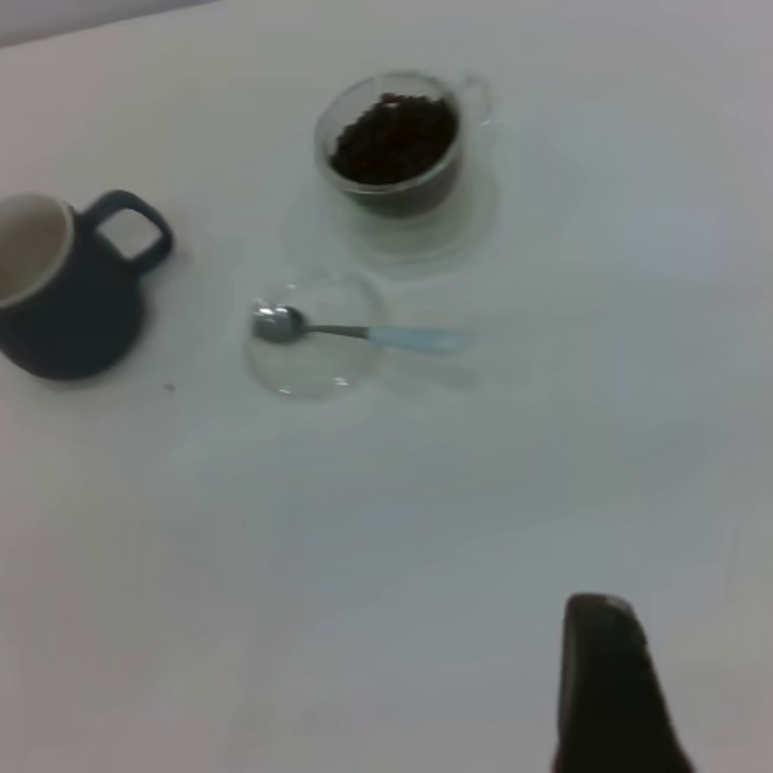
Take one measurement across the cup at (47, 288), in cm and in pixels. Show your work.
Real size: about 9.8 cm
Edges: (18, 366), (76, 212)
Size in the image = sqrt((76 - 18)^2 + (366 - 212)^2) = 165 px
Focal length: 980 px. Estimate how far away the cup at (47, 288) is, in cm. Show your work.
Distance = focal length * real size / size in the image = 980 * 9.8 / 165 = 58.2 cm
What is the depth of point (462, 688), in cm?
46.6
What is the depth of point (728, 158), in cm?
57.1
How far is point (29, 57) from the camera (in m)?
0.76
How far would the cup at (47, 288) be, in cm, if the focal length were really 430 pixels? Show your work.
Distance = focal length * real size / size in the image = 430 * 9.8 / 165 = 25.5 cm
